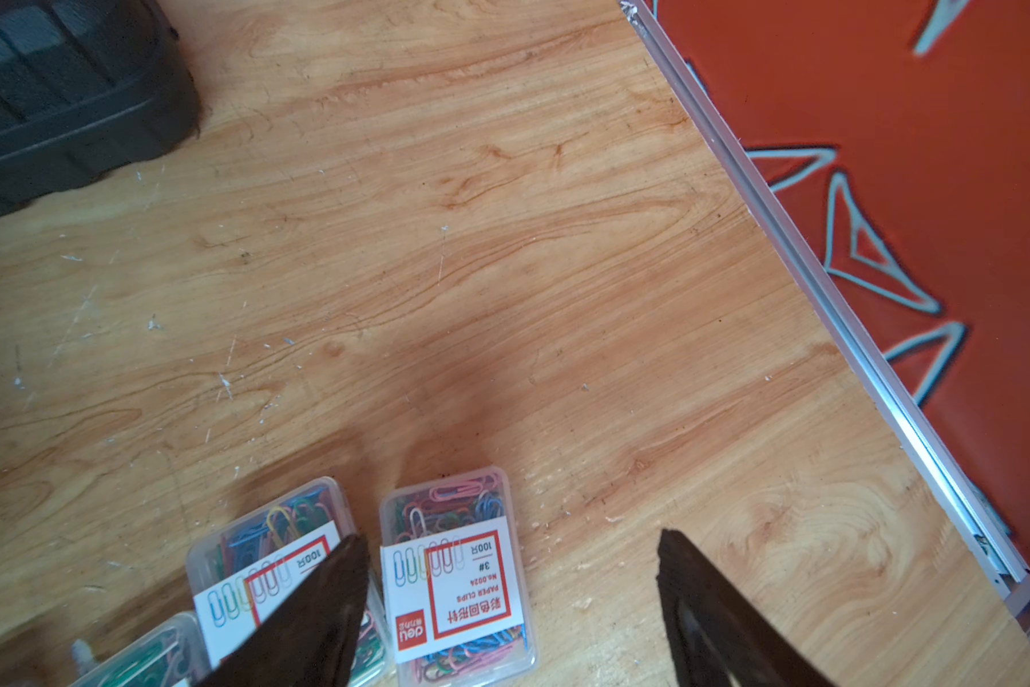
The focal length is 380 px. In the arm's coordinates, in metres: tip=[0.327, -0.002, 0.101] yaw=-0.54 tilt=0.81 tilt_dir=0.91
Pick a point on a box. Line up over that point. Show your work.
Box: pixel (452, 566)
Where the gripper would land: (499, 528)
Offset right in the image ~ -0.017 m
Offset up in the image ~ -0.013 m
Image right, in the arm's axes = (cos(yaw), sin(yaw)) = (cos(-0.54), sin(-0.54)) = (0.858, -0.514)
Image up, in the arm's axes = (-sin(yaw), cos(yaw)) = (0.514, 0.858)
Move = offset right * image right + offset up * image up = -0.017 * (0.858, -0.514) + (-0.013) * (0.514, 0.858) = (-0.021, -0.002) m
Goal = tip + move = (0.327, -0.002) + (-0.021, -0.002) = (0.306, -0.004) m
Length of the move = sqrt((-0.021)**2 + (-0.002)**2) = 0.021 m
Lined up before the move (within 0.02 m)? 0.021 >= 0.02, so no
